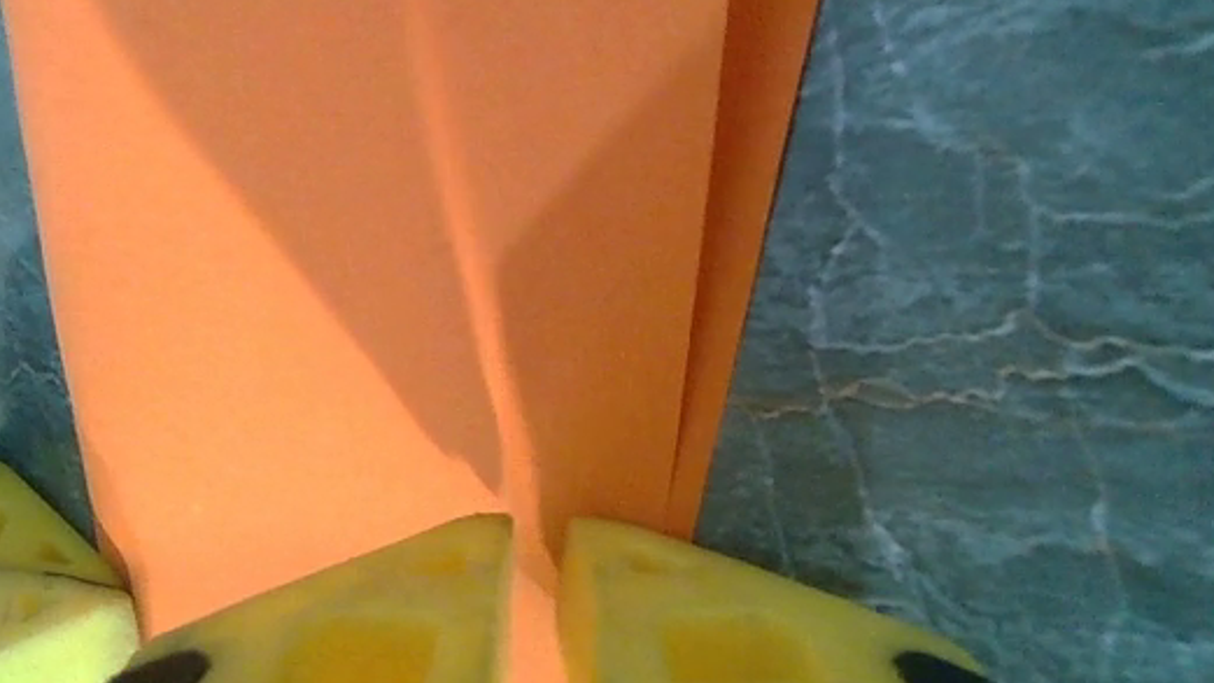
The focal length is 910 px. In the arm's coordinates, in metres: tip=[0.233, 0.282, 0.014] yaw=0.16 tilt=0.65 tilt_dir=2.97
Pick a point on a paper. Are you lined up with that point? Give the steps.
Paper: at (378, 82)
Going straight down, the gripper lands at: (553, 556)
Offset right in the picture ≈ -0.020 m
Offset up in the picture ≈ 0.048 m
Picture right, in the arm's axes = (cos(yaw), sin(yaw)) = (cos(0.16), sin(0.16)) = (0.987, 0.159)
Picture up, in the arm's axes = (-sin(yaw), cos(yaw)) = (-0.159, 0.987)
Move = offset right · picture right + offset up · picture up = -0.020 · (0.987, 0.159) + 0.048 · (-0.159, 0.987) = (-0.027, 0.044) m
Goal = tip + move = (0.233, 0.282) + (-0.027, 0.044) = (0.206, 0.326) m
Distance to move = √((-0.027)² + 0.044²) = 0.052 m
Lined up (within 0.02 m)? 0.052 ≥ 0.02, so no
